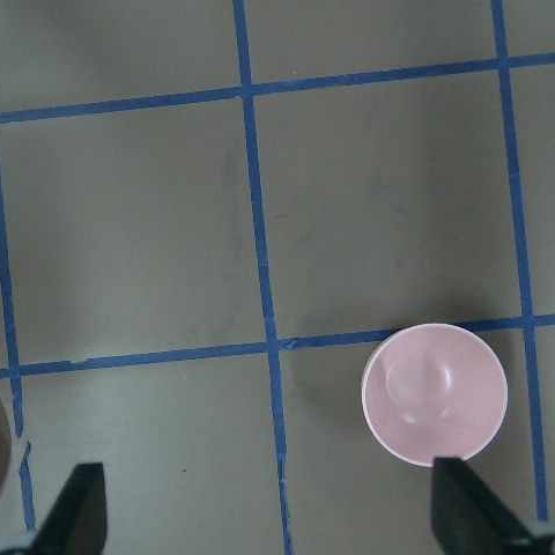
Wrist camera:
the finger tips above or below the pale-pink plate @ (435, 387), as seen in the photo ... below
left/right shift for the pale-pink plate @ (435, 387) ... 7.0 inches to the right
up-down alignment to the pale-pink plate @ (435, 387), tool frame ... 3.0 inches down
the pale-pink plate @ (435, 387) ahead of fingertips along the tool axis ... 12.8 inches
